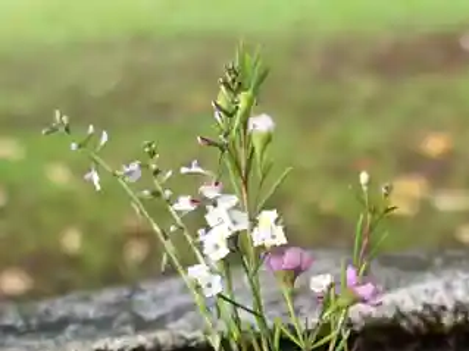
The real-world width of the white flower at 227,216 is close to 1.2 cm.
